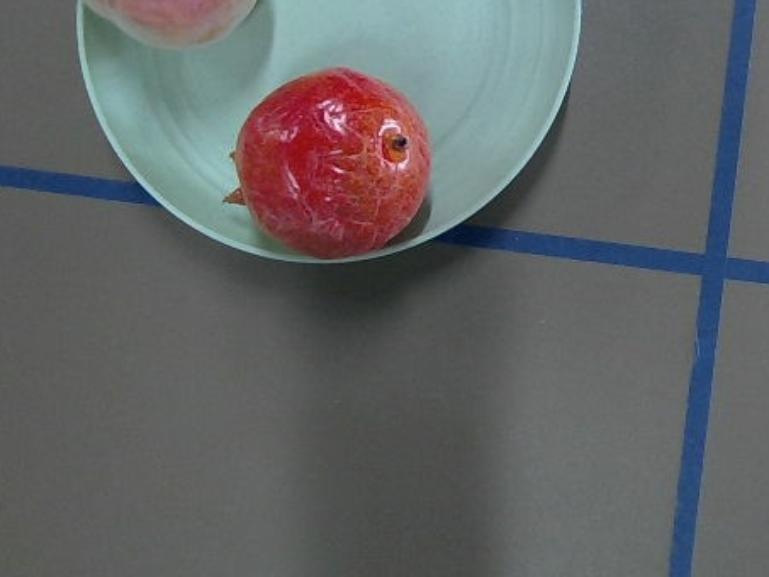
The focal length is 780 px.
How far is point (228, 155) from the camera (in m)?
0.374
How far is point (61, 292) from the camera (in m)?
0.383
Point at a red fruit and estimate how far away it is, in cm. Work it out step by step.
Position in the image: (330, 155)
Opposite edges: (246, 119), (420, 206)
Apparent size = √((420 - 246)² + (206 - 119)²) = 195 px
Real size ≈ 7.8 cm
Distance from the camera = focal length · real size / apparent size = 780 · 7.8 / 195 = 31.2 cm
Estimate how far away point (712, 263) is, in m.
0.371
